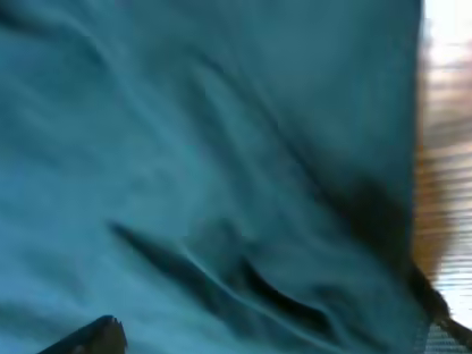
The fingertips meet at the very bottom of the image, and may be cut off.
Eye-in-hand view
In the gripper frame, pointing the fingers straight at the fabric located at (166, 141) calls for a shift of 5 centimeters to the left and 3 centimeters up.
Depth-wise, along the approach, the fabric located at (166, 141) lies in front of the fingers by 8 centimeters.
